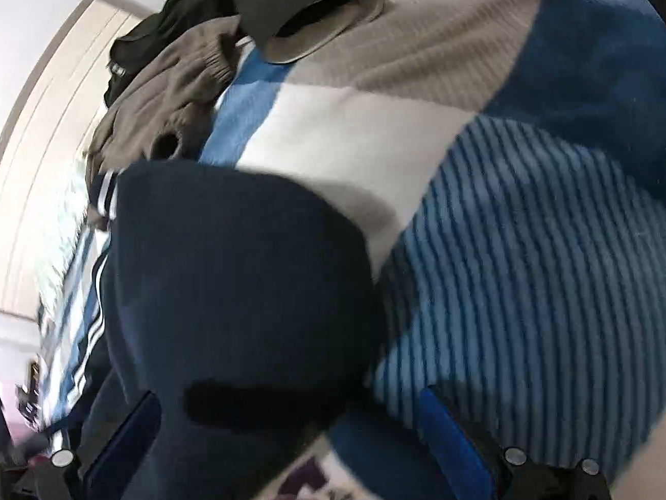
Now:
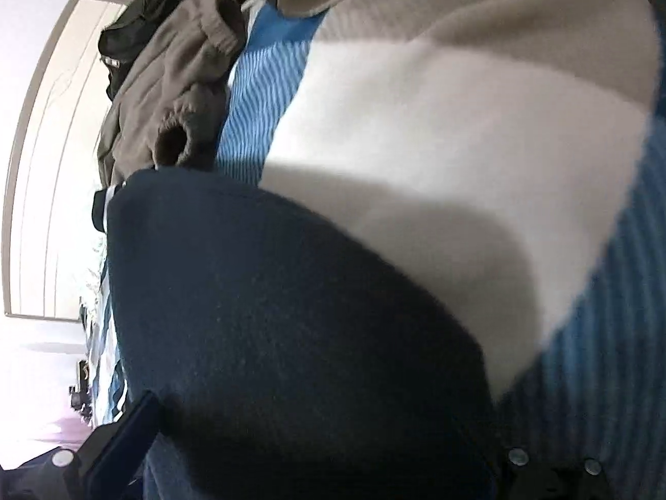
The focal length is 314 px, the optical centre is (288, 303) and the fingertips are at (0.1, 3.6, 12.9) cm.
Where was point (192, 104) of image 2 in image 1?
[186, 118]
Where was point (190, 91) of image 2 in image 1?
[186, 107]
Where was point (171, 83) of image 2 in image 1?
[171, 98]
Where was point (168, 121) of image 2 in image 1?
[165, 129]
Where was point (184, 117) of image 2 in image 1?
[178, 128]
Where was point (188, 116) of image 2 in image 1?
[181, 127]
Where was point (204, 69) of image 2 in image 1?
[199, 91]
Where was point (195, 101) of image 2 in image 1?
[188, 117]
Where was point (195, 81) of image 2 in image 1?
[191, 100]
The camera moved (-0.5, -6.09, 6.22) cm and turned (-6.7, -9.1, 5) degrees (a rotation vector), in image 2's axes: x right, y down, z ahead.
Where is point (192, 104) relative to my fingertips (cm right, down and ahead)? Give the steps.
Same point in image 1: (186, 118)
Lens distortion: too large to triangulate
Estimated depth ≈ 21.4 cm
Right of the camera ≈ -8.0 cm
Down from the camera ≈ -16.6 cm
From the fingertips = (right, down, depth) - fingertips = (-8.0, -16.6, 21.4) - (0.1, 3.6, 12.9) = (-8.1, -20.2, 8.5) cm
Would the fingertips close on that exact spot? no
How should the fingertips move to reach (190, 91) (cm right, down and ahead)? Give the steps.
Same point in image 1: (186, 107)
Lens distortion: too large to triangulate
Estimated depth ≈ 21.3 cm
Right of the camera ≈ -8.4 cm
Down from the camera ≈ -18.0 cm
From the fingertips = (right, down, depth) - fingertips = (-8.4, -18.0, 21.3) - (0.1, 3.6, 12.9) = (-8.5, -21.6, 8.4) cm
Would the fingertips close on that exact spot? no
